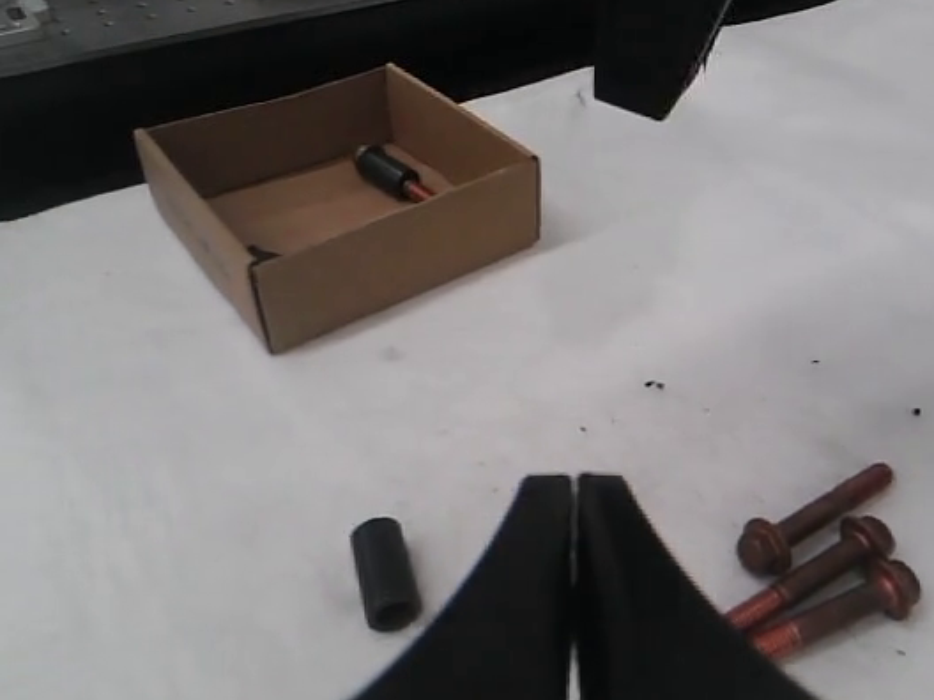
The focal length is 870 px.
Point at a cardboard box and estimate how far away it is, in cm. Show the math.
Pixel: (391, 260)
Endpoints: (187, 250), (495, 127)
Apparent size = sqrt((495 - 187)^2 + (250 - 127)^2) = 332 px
Physical size: about 16.2 cm
Depth = focal length * physical size / apparent size = 870 * 16.2 / 332 = 42.5 cm
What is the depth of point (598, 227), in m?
0.468
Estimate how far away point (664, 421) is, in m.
0.355
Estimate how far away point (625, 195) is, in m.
0.495
